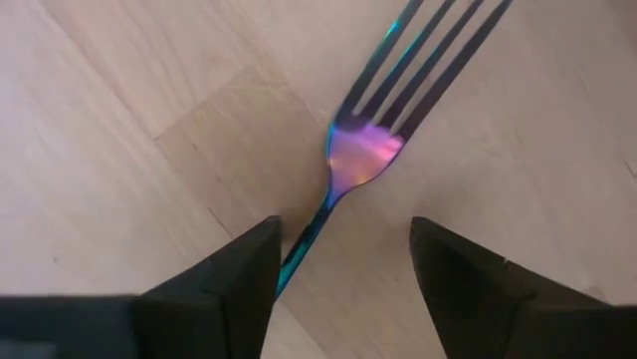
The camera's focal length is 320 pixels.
Your fingertips get to the iridescent fork located at (x=363, y=150) if you move the hand 0.004 meters to the right, 0.029 meters up and 0.000 meters forward.
